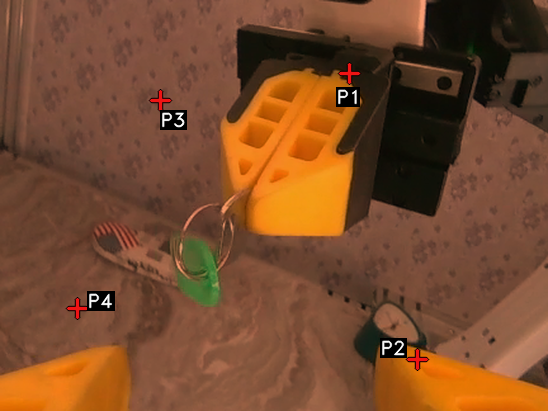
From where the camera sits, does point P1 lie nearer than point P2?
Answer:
no
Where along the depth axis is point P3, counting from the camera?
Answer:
81.8cm
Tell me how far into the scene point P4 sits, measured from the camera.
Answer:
62.8cm
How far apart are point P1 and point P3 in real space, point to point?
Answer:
68.0cm
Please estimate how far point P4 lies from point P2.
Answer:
61.9cm
